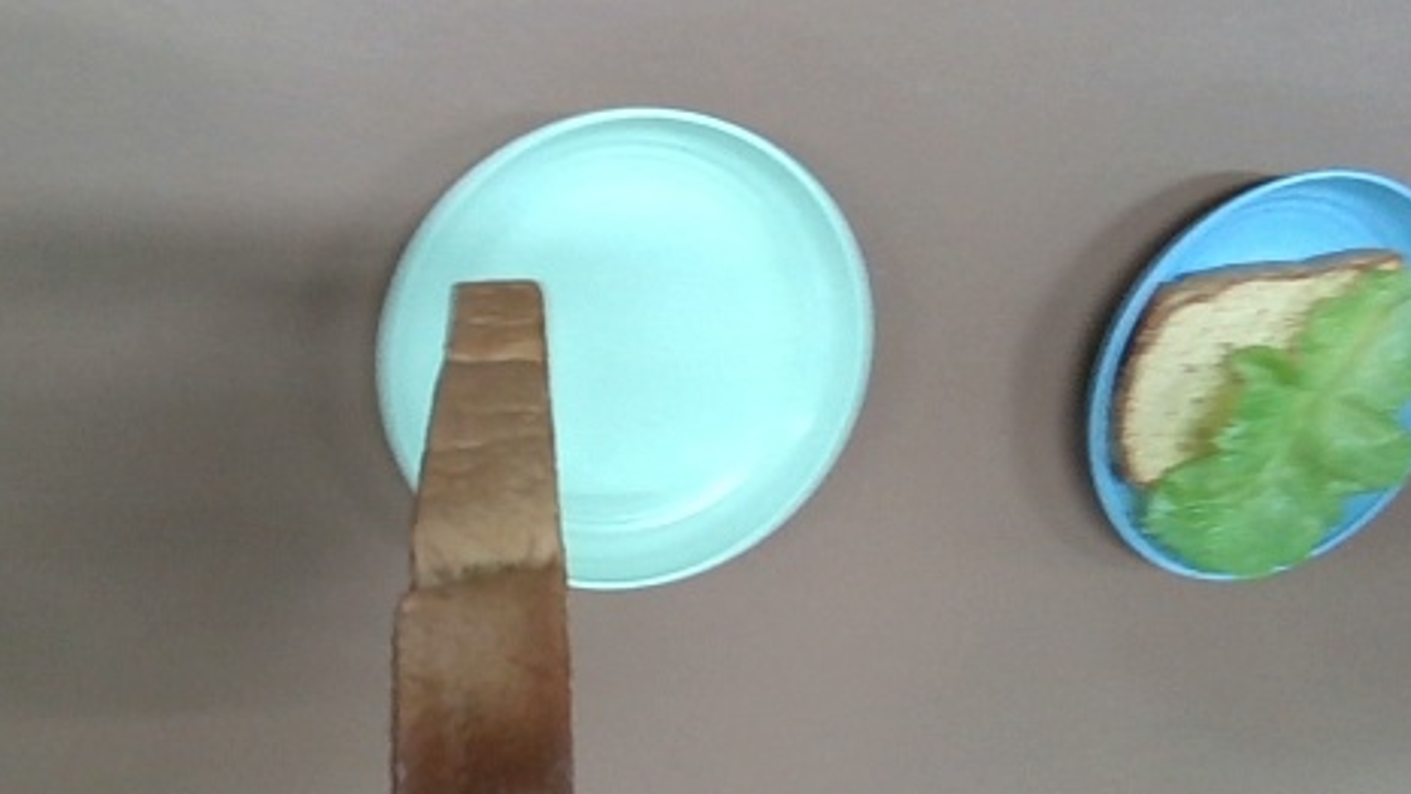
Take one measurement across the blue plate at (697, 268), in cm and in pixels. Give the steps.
True size: about 20.1 cm
Opposite edges: (432, 214), (831, 461)
Apparent size = sqrt((831 - 432)^2 + (461 - 214)^2) = 469 px
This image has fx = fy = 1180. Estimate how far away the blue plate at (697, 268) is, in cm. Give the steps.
Depth = focal length * true size / apparent size = 1180 * 20.1 / 469 = 50.6 cm
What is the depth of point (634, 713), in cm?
55.7
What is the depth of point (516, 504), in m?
0.14
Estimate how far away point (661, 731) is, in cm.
56.3
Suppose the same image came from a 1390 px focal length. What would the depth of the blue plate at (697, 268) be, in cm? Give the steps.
Depth = focal length * true size / apparent size = 1390 * 20.1 / 469 = 59.6 cm
